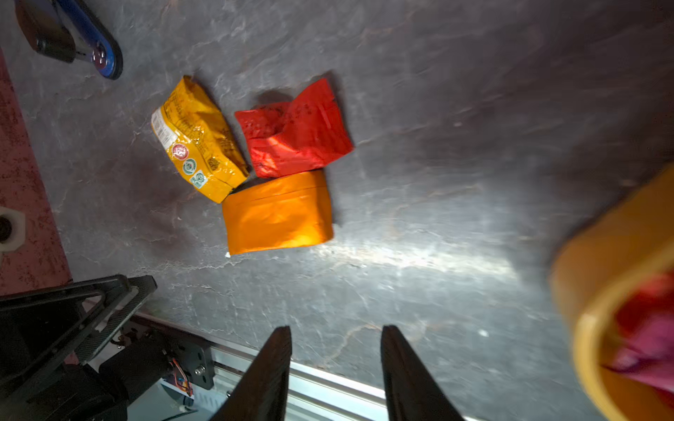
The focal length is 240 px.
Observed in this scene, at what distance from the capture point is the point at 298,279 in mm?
239

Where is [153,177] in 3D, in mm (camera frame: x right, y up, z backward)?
(-222, 35, -291)

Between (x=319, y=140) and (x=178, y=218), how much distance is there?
22.1 cm

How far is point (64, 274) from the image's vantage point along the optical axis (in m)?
0.48

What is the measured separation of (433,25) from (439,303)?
0.615ft

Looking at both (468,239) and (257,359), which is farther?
(468,239)

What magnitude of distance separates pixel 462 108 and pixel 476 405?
0.730 ft

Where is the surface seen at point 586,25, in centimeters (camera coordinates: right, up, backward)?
(13.7, 9.2, -12.7)

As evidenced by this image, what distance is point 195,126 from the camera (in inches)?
8.52

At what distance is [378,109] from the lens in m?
0.18

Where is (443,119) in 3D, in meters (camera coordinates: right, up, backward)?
(0.076, 0.056, -0.161)

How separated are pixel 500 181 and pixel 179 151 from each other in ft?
0.89

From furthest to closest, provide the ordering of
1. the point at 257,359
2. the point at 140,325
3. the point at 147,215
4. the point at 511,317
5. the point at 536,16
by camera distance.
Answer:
the point at 140,325 > the point at 147,215 > the point at 511,317 > the point at 536,16 > the point at 257,359

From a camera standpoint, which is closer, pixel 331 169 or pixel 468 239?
pixel 468 239

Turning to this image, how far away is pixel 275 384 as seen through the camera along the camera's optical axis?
0.08 meters

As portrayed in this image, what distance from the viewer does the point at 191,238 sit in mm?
289

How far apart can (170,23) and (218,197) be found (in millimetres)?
164

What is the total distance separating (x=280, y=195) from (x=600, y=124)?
207mm

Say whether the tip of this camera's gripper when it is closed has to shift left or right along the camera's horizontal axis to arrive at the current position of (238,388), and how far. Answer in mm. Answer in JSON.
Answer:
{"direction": "left", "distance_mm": 27}

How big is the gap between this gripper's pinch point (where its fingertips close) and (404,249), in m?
0.11

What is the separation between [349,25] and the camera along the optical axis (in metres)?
0.17

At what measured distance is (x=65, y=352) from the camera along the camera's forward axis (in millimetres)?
155

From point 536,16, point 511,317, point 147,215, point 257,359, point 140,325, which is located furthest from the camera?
point 140,325

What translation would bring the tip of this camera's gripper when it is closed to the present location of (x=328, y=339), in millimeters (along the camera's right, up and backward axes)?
(-5, -75, -146)

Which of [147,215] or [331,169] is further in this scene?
[147,215]

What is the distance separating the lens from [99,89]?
29.3 centimetres

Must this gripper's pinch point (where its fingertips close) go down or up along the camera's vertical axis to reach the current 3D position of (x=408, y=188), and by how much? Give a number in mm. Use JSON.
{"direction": "up", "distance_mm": 64}
